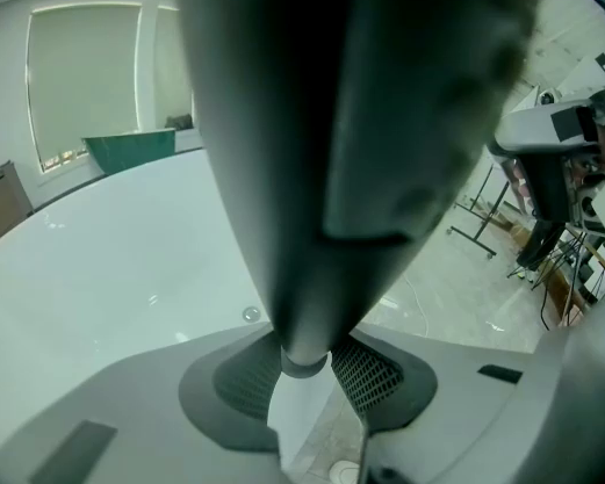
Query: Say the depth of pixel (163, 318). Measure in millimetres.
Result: 487
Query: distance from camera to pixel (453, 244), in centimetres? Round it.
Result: 138
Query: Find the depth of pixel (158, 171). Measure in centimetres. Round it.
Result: 45
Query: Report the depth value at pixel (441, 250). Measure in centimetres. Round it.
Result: 130
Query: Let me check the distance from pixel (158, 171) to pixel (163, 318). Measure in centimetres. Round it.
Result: 50
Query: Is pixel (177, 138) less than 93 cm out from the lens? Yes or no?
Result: no
